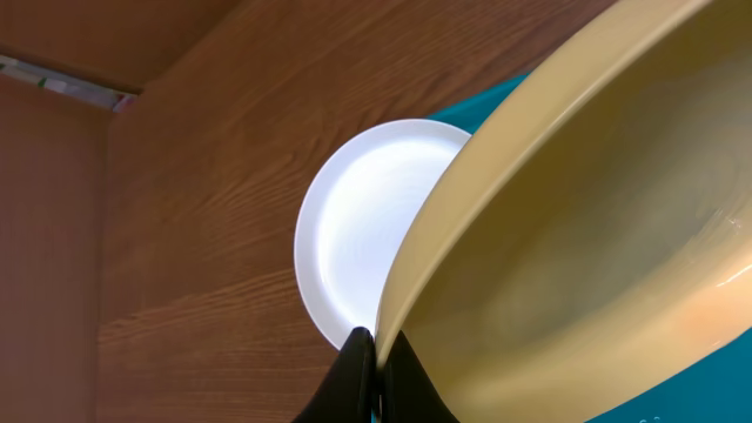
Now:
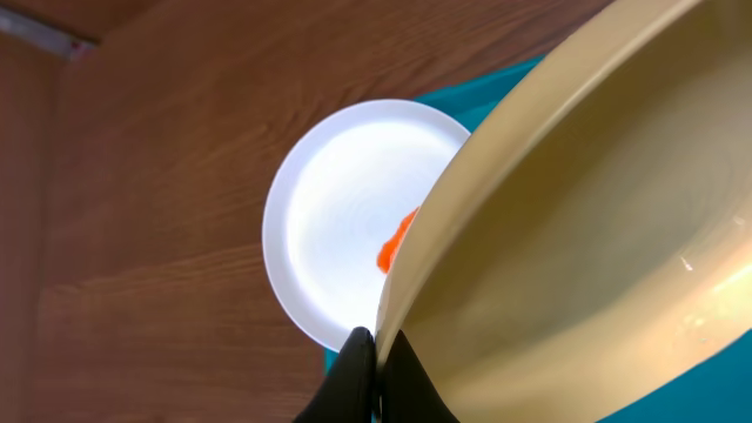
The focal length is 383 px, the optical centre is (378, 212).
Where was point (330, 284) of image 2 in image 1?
[362, 302]
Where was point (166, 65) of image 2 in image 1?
[198, 106]
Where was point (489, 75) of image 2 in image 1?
[500, 85]
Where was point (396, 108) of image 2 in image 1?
[412, 126]
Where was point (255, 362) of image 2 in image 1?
[296, 383]
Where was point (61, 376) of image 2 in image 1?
[121, 405]
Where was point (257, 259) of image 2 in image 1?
[292, 282]
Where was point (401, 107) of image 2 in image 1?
[417, 126]
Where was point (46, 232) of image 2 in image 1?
[102, 270]
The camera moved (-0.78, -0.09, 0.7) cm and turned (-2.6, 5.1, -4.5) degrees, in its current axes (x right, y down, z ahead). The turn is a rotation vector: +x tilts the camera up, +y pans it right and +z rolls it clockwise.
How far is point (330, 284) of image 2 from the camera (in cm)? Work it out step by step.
Match in image 1: (362, 302)
Lens distortion: small
Without the rotation = (362, 302) rotated by (2.6, -5.1, 4.5) degrees = (322, 282)
Disparity in x = 322 - 330 = -8 px, too small to triangulate
Estimated depth ≈ 30.6 cm
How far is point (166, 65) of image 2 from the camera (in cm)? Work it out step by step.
Match in image 1: (198, 106)
Lens distortion: small
Without the rotation = (198, 106) rotated by (2.6, -5.1, 4.5) degrees = (162, 65)
Disparity in x = 162 - 166 = -4 px, too small to triangulate
Estimated depth ≈ 49.4 cm
